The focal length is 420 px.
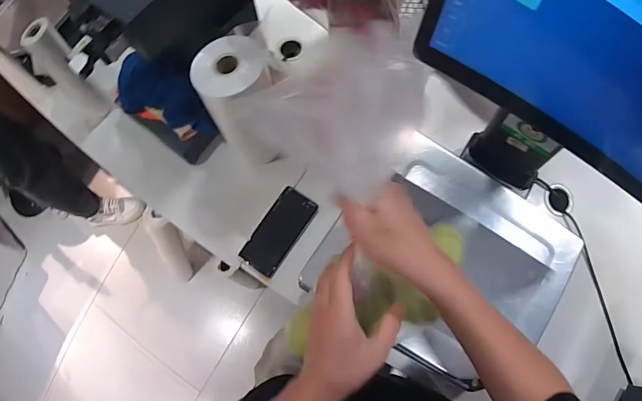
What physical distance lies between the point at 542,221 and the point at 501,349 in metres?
0.337

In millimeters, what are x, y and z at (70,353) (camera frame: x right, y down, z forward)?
(-898, 519, 1223)

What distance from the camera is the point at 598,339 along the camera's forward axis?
2.104ft

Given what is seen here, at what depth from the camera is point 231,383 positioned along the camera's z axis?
50.11 inches

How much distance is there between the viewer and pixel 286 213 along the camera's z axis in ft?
2.455

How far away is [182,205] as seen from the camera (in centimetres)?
79.3

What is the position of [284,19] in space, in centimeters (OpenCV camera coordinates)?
(-7.7, -34.6, 75.6)

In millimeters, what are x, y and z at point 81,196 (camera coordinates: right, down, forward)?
(-852, -19, 1317)

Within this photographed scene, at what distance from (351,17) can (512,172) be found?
0.377 meters

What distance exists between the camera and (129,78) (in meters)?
0.737

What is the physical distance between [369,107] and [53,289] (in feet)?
4.745

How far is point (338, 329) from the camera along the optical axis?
37.8 cm

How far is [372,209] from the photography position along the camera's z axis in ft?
1.218

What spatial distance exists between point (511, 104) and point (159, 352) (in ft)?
4.460

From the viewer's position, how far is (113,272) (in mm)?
1383

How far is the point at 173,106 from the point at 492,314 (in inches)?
25.38

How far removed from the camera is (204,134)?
77.2 centimetres
